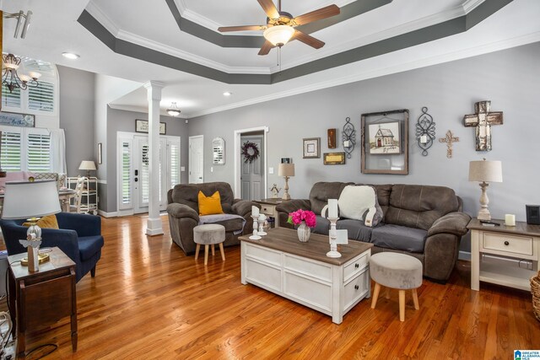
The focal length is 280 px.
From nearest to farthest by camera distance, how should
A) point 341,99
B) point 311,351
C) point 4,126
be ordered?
point 311,351
point 341,99
point 4,126

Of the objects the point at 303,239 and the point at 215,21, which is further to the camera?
the point at 215,21

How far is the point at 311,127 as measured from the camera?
16.6 ft

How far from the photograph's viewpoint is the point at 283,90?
17.4 feet

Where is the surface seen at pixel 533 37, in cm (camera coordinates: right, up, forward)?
(292, 158, 306)

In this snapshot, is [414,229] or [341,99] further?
[341,99]

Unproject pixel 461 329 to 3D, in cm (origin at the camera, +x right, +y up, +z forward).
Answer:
(149, -116, 215)

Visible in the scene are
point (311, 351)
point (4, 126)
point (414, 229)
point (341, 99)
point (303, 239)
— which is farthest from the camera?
point (4, 126)

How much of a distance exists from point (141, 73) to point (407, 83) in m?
4.05

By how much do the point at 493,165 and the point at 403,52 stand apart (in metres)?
1.72

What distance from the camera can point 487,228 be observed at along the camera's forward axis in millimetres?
2723

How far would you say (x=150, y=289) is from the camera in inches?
113

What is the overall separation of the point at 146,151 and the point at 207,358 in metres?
6.52

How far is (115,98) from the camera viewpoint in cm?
608

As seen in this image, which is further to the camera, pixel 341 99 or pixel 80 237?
pixel 341 99

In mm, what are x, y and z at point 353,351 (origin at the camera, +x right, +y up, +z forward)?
(571, -1182, 1895)

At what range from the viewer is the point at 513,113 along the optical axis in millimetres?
3209

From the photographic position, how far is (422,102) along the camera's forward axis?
3826 millimetres

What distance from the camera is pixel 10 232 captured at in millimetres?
2301

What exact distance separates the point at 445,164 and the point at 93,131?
317 inches

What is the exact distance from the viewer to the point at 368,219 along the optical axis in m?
3.51

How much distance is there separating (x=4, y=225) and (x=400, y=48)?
446 centimetres

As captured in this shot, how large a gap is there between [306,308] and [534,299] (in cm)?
186
